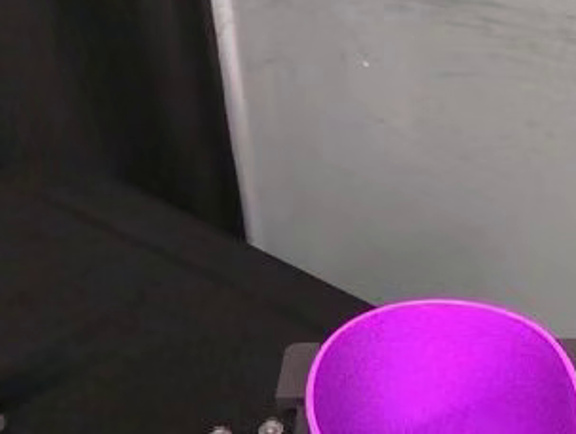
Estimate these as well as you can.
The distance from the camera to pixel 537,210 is 29.9 in.
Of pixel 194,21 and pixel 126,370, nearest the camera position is pixel 126,370.
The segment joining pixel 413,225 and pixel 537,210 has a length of 7.5 in.
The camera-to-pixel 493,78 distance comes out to 28.8 in.
